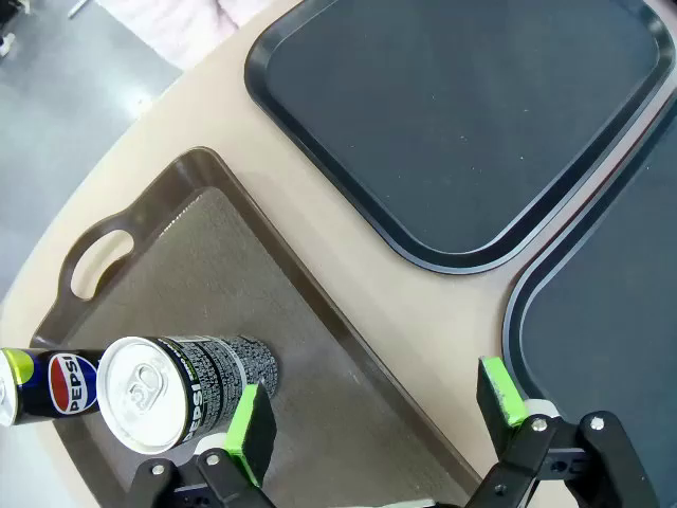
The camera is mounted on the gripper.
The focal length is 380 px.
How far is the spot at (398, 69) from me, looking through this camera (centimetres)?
25.8 centimetres.
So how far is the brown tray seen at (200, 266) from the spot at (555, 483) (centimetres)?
30.0 centimetres.
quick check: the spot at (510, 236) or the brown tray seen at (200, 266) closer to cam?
The spot at (510, 236).
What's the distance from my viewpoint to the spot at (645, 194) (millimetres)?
211 millimetres.
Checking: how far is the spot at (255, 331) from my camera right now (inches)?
10.1 inches.
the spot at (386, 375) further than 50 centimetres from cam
Nope.
